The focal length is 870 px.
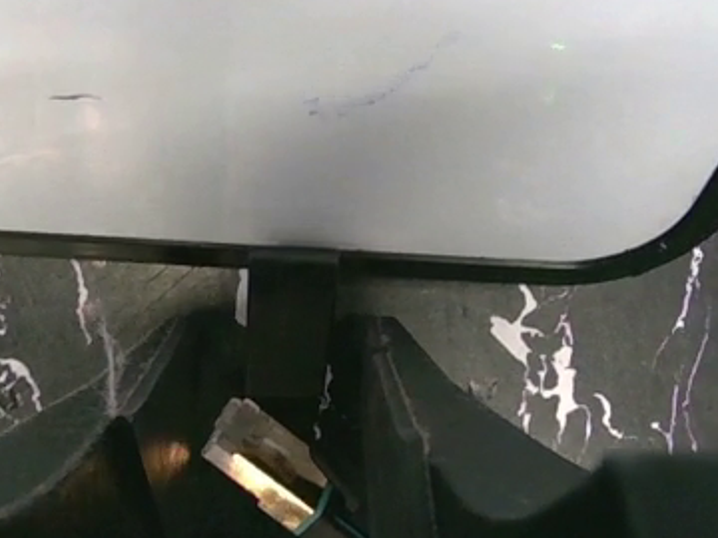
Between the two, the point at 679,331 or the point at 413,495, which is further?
the point at 679,331

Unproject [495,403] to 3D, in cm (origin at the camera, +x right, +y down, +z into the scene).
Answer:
(2.5, 2.5, 16.2)

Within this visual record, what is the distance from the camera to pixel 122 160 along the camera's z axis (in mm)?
115

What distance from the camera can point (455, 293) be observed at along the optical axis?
16.1cm

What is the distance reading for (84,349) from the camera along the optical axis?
0.157 meters

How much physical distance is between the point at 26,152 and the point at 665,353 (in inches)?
4.65

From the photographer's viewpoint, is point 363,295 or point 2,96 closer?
point 2,96

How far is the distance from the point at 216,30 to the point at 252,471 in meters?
0.082

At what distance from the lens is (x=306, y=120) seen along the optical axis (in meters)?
0.107

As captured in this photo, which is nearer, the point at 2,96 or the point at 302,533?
the point at 2,96

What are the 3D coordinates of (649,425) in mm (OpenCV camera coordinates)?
(54, 29, 165)

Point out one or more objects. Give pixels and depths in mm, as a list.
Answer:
- small black clip (292,315): 137 mm

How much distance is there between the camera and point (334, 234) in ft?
0.413

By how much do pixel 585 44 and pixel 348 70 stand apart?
0.027 metres

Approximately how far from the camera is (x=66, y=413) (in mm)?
98

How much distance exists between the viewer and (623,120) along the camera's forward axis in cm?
10.5

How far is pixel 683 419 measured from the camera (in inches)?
6.52

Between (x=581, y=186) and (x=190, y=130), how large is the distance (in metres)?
0.052
